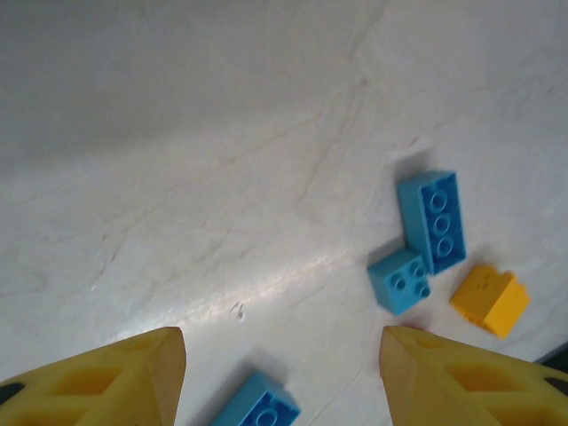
Which lies at the greater depth: the spot at pixel column 560, row 151 or the spot at pixel column 50, row 106?
[A] the spot at pixel column 50, row 106
[B] the spot at pixel column 560, row 151
Answer: B
Which one is deeper in the image, the spot at pixel column 358, row 285 or the spot at pixel column 516, row 168?
[A] the spot at pixel column 516, row 168
[B] the spot at pixel column 358, row 285
Answer: A
Tell me the distance between the camera and the spot at pixel column 87, row 176.
[A] 10.3 cm
[B] 16.8 cm
[C] 44.3 cm
[D] 27.3 cm
Answer: B
The spot at pixel column 187, row 411 is how far from the camera?
[A] 33.5 cm
[B] 20.7 cm
Answer: B
Is the camera more than 50 cm away from the spot at pixel column 366, row 312?
[A] Yes
[B] No
Answer: B
What's the length of the vector from the spot at pixel column 358, row 285 to the spot at pixel column 187, row 411?
[A] 13.3 cm
[B] 3.3 cm
[C] 6.6 cm
[D] 1.7 cm
Answer: A
